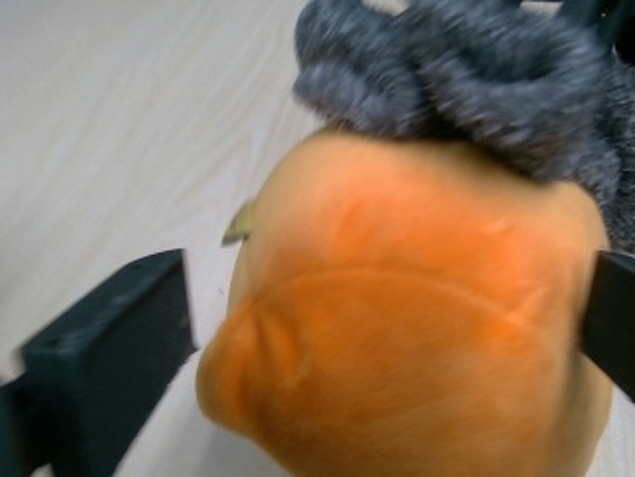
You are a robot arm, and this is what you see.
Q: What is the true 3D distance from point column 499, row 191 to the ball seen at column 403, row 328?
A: 3.8 centimetres
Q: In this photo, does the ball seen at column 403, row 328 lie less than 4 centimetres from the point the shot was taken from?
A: no
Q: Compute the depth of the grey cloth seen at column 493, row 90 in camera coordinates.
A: 9.2 centimetres
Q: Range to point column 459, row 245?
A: 8.7 centimetres
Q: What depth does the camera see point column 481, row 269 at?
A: 8.6 centimetres
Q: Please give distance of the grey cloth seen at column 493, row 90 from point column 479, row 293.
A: 4.5 centimetres
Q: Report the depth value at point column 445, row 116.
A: 9.9 centimetres
